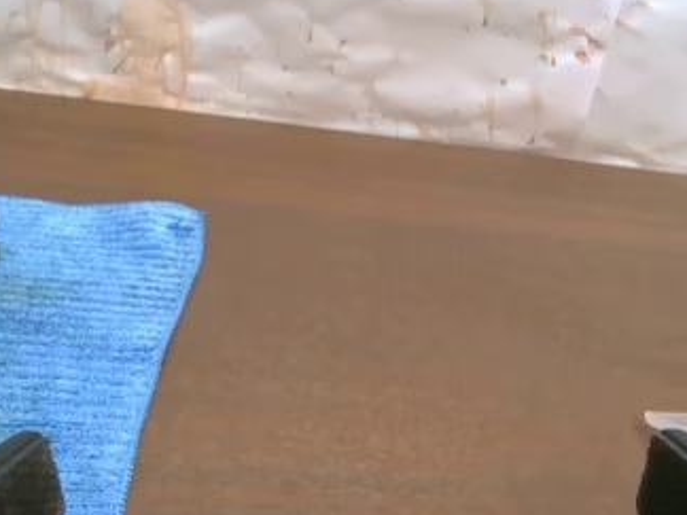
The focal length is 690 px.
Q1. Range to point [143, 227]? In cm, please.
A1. around 42.4 cm

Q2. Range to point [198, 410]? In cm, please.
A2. around 32.0 cm

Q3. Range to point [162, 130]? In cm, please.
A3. around 55.8 cm

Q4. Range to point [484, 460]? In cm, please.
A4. around 32.5 cm

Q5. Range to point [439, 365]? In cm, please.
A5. around 37.4 cm

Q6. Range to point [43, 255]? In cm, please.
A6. around 39.2 cm

